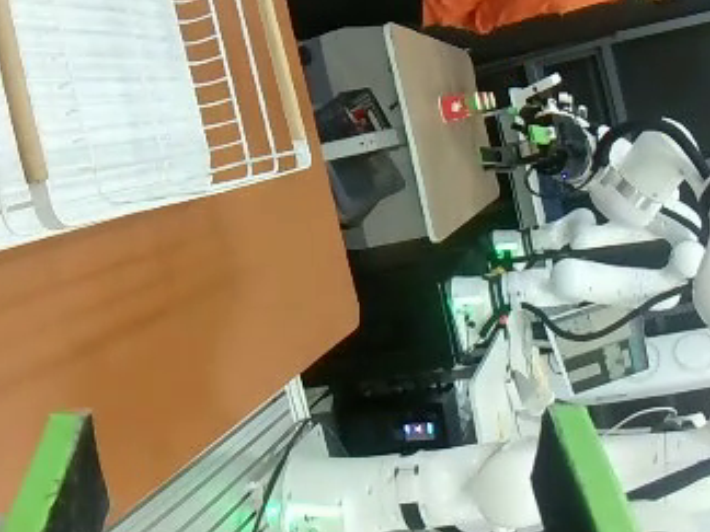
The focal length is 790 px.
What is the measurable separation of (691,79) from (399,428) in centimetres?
300.2

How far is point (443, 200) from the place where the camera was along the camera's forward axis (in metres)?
2.159

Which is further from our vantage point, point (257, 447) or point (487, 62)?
point (487, 62)

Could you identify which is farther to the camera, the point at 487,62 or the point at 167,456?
the point at 487,62

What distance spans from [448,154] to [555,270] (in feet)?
1.590

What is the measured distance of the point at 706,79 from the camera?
14.467 feet

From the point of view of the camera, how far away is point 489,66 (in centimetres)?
484.2

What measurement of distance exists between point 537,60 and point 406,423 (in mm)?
2806

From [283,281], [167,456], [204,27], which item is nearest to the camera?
[167,456]

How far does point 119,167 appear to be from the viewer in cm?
73.2

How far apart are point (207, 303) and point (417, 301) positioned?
4.445ft

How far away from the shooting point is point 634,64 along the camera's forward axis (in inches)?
178.83

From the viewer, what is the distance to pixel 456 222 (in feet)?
7.393

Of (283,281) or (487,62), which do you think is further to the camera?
(487,62)

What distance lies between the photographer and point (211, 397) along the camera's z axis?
82.2 centimetres

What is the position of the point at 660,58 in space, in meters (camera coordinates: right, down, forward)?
(1.872, -1.234, 4.473)

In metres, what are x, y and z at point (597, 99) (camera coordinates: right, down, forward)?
(1.503, -1.007, 4.673)

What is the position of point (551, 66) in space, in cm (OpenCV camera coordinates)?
(122.4, -121.6, 470.6)

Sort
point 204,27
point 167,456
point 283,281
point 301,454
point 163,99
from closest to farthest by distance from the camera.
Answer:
point 167,456
point 163,99
point 204,27
point 283,281
point 301,454

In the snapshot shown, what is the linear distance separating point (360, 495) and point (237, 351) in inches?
12.06

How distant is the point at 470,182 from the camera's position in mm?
2461

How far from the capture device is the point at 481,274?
8.199 ft

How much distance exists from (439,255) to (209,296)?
145.6 cm
